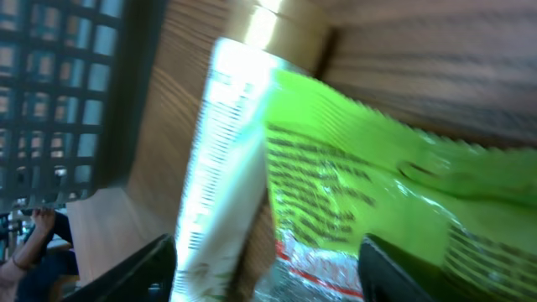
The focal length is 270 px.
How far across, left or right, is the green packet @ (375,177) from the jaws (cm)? 4.2 cm right.
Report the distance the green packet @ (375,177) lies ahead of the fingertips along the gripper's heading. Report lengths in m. 0.018 m.
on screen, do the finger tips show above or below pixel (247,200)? Below.
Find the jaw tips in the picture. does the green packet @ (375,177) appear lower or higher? Higher.
